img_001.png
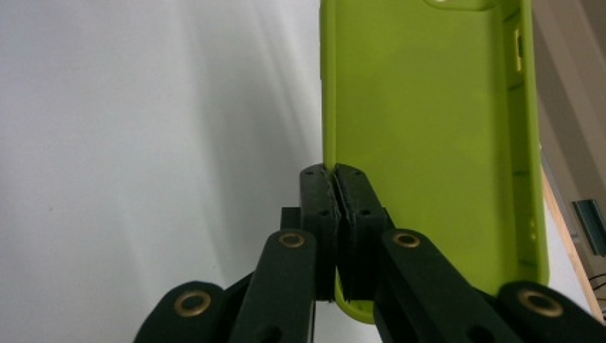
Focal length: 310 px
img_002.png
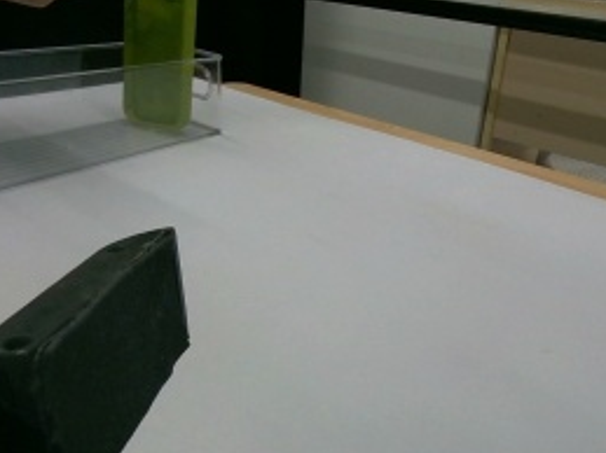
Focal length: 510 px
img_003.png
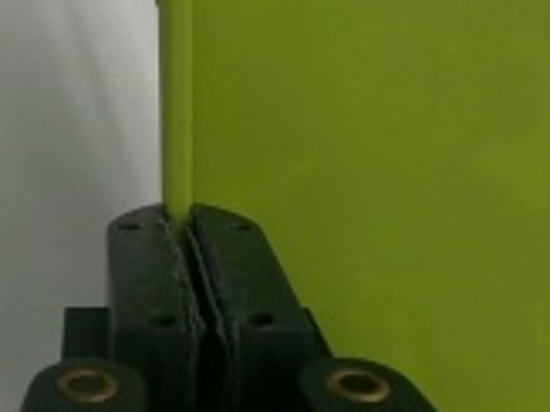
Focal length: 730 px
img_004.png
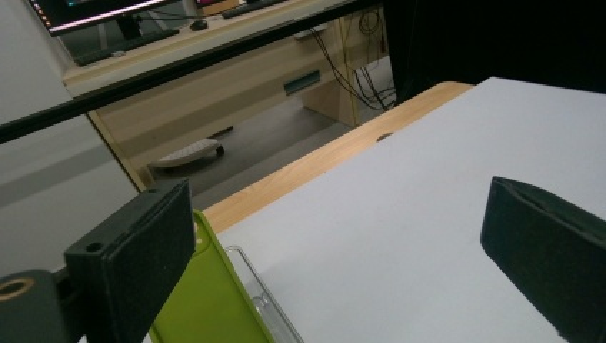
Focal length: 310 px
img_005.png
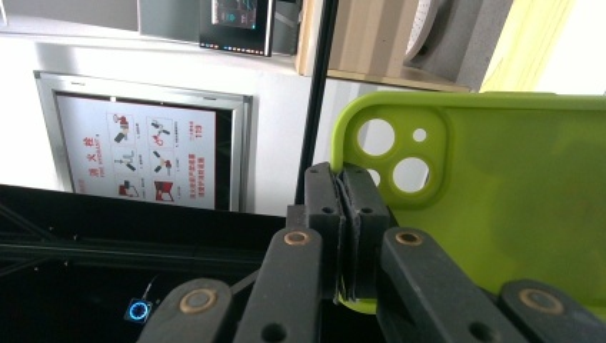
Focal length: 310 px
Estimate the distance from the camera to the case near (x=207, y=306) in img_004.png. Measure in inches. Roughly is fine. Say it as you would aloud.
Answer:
ten inches
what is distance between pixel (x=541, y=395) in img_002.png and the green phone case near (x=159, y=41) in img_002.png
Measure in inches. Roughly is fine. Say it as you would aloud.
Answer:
eighteen inches
